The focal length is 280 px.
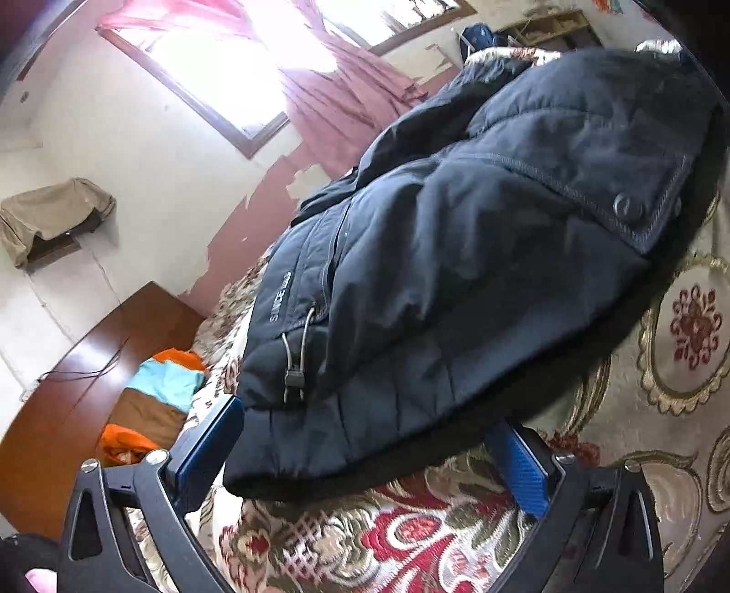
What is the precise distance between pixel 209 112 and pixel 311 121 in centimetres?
61.9

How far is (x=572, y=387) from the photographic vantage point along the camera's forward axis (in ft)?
0.282

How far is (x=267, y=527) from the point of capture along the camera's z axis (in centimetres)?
10.4

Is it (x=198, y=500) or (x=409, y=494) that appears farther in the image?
(x=409, y=494)

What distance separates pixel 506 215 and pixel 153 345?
1.446 m

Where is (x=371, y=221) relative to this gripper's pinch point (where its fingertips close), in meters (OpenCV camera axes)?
(0.007, -0.091, 0.033)

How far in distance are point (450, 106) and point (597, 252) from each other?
0.349m

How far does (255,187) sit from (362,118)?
0.675 meters

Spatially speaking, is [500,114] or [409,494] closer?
[409,494]

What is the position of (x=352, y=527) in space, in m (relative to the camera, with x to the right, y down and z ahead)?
(-0.003, 0.087, 0.090)

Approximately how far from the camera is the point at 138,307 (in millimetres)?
1158

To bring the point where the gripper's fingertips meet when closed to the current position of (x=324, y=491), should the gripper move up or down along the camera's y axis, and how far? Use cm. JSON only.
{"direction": "down", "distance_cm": 4.7}

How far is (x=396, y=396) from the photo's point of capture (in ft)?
0.348

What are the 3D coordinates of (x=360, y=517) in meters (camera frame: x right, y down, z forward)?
(0.000, 0.083, 0.093)

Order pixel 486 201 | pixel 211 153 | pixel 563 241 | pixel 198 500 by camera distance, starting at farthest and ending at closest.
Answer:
1. pixel 211 153
2. pixel 486 201
3. pixel 563 241
4. pixel 198 500

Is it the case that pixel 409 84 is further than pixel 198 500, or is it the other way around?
pixel 409 84

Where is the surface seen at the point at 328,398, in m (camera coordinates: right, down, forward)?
(-0.015, 0.039, 0.127)

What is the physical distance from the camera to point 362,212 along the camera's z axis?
0.190 m

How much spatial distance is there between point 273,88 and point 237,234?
2.854ft

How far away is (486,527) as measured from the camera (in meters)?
0.068

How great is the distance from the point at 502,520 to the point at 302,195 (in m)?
1.544

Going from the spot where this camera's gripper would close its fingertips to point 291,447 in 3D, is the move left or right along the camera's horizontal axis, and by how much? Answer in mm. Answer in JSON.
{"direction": "left", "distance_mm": 32}

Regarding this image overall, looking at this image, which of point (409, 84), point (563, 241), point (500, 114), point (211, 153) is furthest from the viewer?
point (211, 153)

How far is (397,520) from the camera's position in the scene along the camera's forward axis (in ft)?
0.280

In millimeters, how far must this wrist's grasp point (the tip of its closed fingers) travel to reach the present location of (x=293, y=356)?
39

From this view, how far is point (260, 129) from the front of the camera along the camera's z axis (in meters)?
1.222

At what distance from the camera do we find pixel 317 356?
137 millimetres
